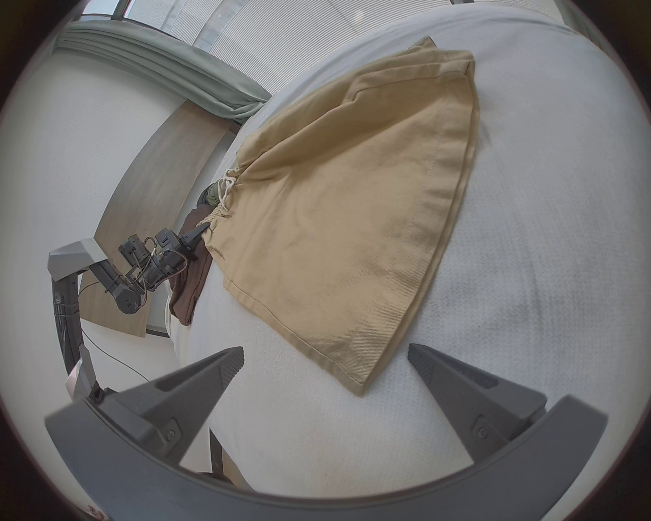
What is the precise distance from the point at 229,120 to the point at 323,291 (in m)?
1.49

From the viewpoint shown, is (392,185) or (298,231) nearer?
(392,185)

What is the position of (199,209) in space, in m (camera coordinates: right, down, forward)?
(-0.389, -0.157, 0.460)

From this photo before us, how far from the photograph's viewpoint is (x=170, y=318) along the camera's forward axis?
0.60 m

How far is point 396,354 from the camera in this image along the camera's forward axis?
0.08 m

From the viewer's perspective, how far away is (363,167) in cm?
13.9

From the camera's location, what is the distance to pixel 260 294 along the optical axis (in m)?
0.17

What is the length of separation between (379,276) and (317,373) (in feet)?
0.25

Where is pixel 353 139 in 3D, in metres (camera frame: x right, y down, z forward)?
(0.025, -0.110, 0.141)

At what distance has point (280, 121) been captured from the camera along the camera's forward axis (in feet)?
0.57

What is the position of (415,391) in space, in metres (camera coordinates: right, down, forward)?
(0.045, 0.065, 0.069)

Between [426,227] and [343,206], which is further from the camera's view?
[343,206]

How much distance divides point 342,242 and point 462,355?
10.2 centimetres

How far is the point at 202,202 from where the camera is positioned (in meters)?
0.47

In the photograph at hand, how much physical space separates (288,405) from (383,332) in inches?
3.79

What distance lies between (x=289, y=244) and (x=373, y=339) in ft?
0.39

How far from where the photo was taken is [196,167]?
0.82 m

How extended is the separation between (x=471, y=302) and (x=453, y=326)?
1.4 cm

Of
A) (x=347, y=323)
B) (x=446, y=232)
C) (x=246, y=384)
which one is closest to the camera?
(x=446, y=232)

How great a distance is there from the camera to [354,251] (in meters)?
0.12

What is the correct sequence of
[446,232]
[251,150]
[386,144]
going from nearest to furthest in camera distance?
[446,232]
[386,144]
[251,150]

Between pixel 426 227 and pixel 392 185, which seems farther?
pixel 392 185

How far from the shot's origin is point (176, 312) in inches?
14.32
